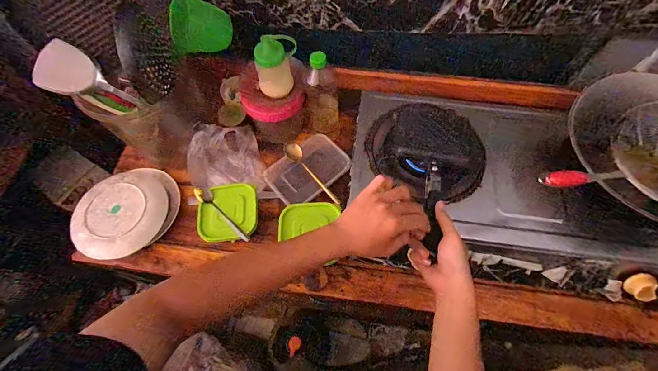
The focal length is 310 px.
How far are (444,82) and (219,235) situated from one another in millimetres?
628

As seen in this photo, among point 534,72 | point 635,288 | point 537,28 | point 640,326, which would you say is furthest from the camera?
point 534,72

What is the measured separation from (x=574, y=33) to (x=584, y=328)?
64.0cm

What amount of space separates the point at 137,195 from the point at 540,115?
0.90 meters

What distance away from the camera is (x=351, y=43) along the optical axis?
74.5 cm

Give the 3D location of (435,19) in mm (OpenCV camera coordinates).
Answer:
(238, -370, 691)

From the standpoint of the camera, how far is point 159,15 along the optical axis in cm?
68.4

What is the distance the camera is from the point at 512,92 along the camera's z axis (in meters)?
0.71

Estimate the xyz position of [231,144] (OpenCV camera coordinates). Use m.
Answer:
(-0.231, -0.098, 0.733)

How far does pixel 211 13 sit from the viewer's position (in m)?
0.59

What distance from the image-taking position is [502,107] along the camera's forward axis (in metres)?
0.72

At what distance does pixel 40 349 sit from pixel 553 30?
1311 millimetres

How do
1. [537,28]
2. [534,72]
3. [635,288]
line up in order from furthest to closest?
[534,72], [537,28], [635,288]

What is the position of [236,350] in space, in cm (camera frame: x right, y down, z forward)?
(-34.9, 62.0, 116.2)

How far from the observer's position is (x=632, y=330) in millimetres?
623

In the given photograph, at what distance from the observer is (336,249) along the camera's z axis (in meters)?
0.44

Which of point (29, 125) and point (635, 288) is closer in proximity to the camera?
point (635, 288)

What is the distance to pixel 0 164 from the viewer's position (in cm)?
84.3

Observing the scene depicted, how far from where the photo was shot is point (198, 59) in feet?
2.18

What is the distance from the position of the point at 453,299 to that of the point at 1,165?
3.841 ft

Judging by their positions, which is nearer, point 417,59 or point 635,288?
point 635,288

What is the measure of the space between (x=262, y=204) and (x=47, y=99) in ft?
2.21
